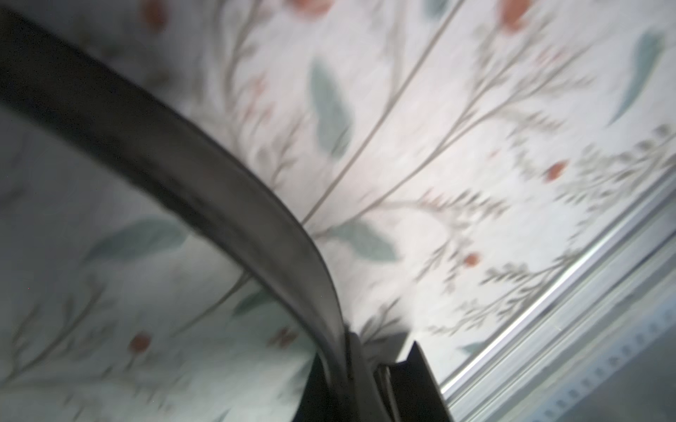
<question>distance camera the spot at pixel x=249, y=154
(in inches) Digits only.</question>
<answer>2.5</answer>
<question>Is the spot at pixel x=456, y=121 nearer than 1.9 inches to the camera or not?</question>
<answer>No</answer>
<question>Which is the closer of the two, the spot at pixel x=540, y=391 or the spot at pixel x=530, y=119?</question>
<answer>spot at pixel x=530, y=119</answer>
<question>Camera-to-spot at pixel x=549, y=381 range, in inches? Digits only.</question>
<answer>6.1</answer>
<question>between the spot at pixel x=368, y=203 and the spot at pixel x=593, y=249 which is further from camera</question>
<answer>spot at pixel x=593, y=249</answer>
